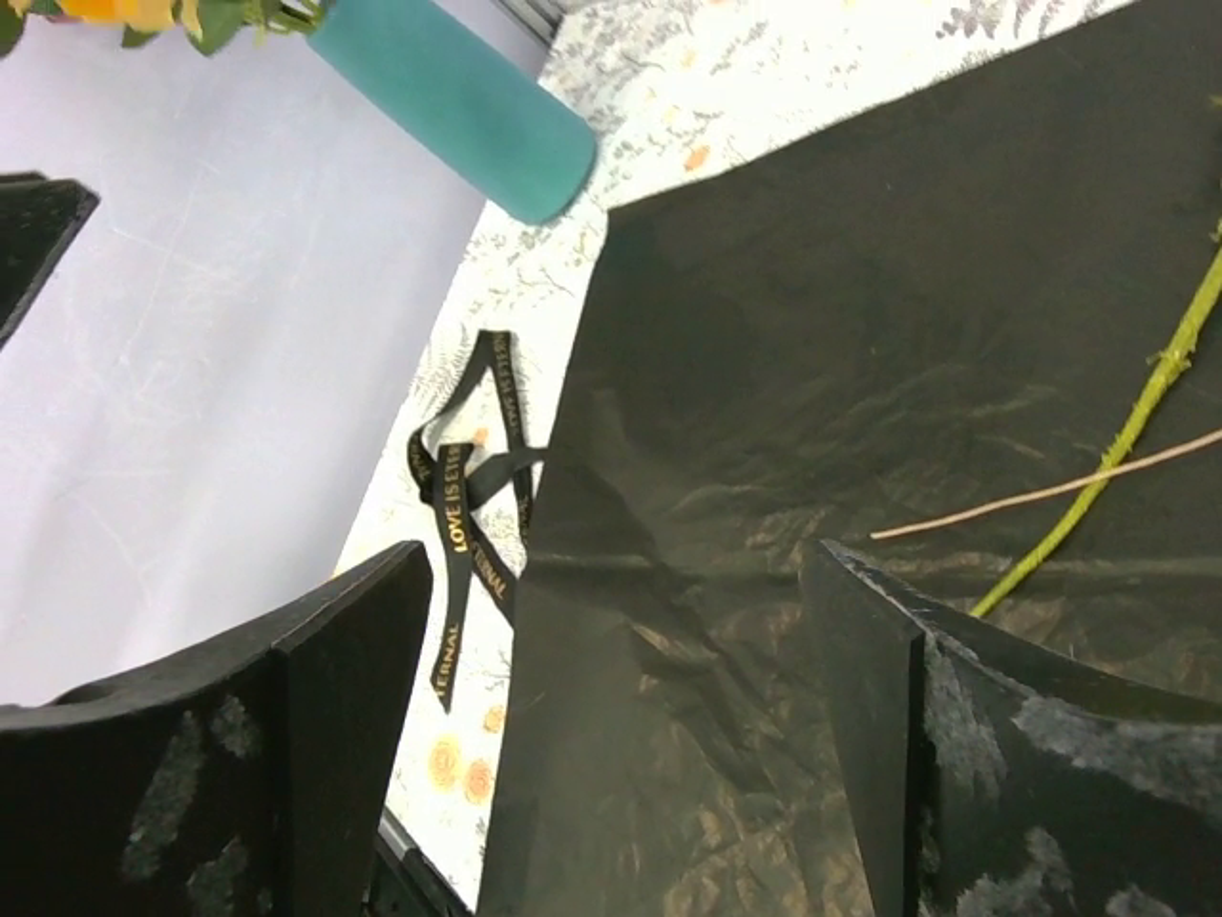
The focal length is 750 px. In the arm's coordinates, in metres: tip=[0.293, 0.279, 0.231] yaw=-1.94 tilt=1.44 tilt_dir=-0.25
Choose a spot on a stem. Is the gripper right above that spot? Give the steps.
Stem: at (1173, 362)
Going straight down, the gripper lands at: (996, 717)
Gap right in the picture ≈ 0.096 m
Gap up in the picture ≈ 0.111 m
Picture right, in the arm's axes = (cos(yaw), sin(yaw)) = (cos(-1.94), sin(-1.94)) = (-0.361, -0.933)
Picture up, in the arm's axes = (-sin(yaw), cos(yaw)) = (0.933, -0.361)
Move = gap right * picture right + gap up * picture up = 0.096 * (-0.361, -0.933) + 0.111 * (0.933, -0.361) = (0.069, -0.130) m
Target = tip + move = (0.293, 0.279) + (0.069, -0.130) = (0.362, 0.149) m
Length of the move = sqrt(0.069^2 + (-0.130)^2) = 0.147 m
Lined up (within 0.02 m)? 0.147 >= 0.02, so no
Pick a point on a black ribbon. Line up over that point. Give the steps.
Black ribbon: at (455, 491)
Going straight down, the gripper lands at: (996, 717)
Gap right in the picture ≈ -0.328 m
Gap up in the picture ≈ 0.204 m
Picture right, in the arm's axes = (cos(yaw), sin(yaw)) = (cos(-1.94), sin(-1.94)) = (-0.361, -0.933)
Picture up, in the arm's axes = (-sin(yaw), cos(yaw)) = (0.933, -0.361)
Move = gap right * picture right + gap up * picture up = -0.328 * (-0.361, -0.933) + 0.204 * (0.933, -0.361) = (0.309, 0.232) m
Target = tip + move = (0.293, 0.279) + (0.309, 0.232) = (0.602, 0.511) m
Length of the move = sqrt(0.309^2 + 0.232^2) = 0.386 m
Lined up to begin with (within 0.02 m)? 0.386 >= 0.02, so no
